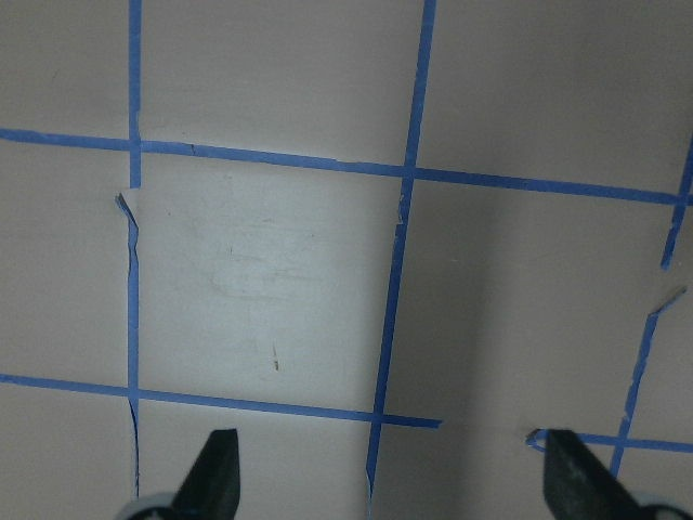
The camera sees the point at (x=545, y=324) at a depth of 47.0 cm.
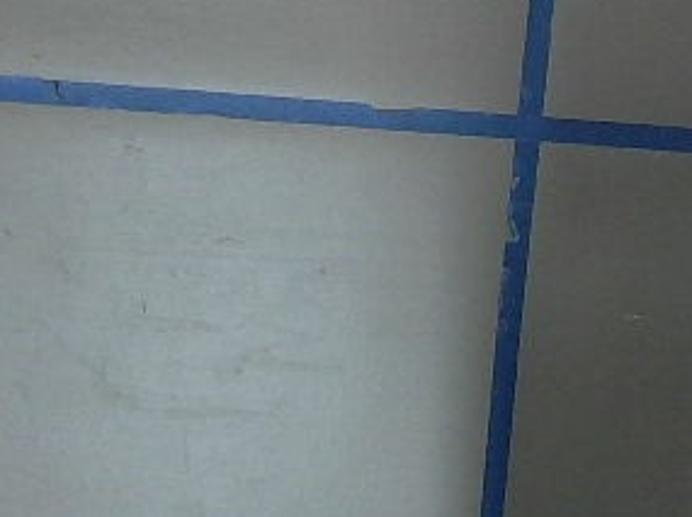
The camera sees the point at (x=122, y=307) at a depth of 47.5 cm.
